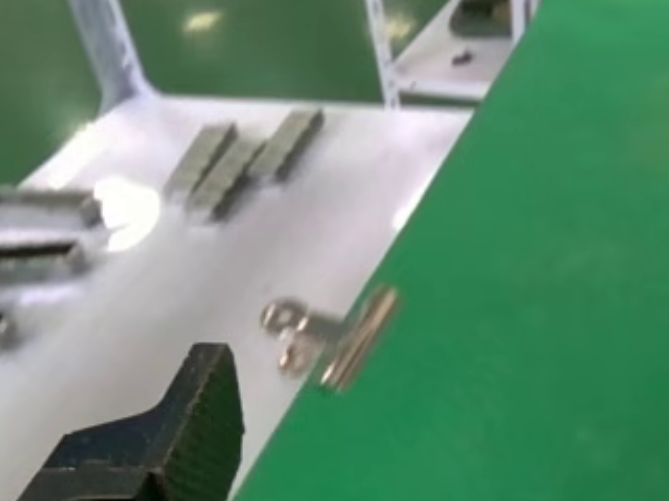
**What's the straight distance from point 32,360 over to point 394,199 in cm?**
30.5

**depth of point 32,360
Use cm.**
68.9

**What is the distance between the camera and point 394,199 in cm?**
77.1

